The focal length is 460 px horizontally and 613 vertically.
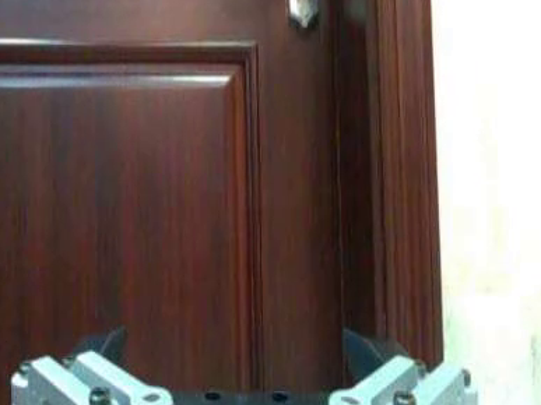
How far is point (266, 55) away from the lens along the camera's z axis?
0.64 m

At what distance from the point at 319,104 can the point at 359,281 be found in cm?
19.5

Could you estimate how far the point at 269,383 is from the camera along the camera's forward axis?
633mm

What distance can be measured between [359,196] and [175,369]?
29.8 cm

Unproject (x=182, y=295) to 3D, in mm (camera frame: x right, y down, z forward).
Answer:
(-118, 93, 610)

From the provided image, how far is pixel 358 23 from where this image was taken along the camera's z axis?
606 mm

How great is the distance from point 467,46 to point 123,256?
0.48 meters

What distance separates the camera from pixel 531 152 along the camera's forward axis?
0.62 meters

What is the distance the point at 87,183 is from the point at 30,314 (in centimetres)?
14.6

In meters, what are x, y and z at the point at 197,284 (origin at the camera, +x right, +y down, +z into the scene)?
(-0.098, 0.082, 0.615)

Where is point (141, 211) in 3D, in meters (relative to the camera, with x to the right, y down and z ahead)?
(-0.171, 0.008, 0.596)

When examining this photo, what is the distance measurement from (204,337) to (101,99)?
27.7 cm

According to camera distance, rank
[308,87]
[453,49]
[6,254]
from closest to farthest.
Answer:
[6,254]
[453,49]
[308,87]

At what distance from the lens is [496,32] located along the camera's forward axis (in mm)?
613

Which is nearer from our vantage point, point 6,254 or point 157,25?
point 6,254

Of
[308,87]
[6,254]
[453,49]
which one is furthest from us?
[308,87]

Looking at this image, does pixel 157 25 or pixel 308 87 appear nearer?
pixel 157 25

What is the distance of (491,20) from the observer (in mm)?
611

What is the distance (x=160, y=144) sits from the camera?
60.3 cm

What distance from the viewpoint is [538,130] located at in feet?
2.05

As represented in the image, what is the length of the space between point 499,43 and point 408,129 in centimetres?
16.1

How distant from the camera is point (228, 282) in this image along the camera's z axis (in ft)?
2.06
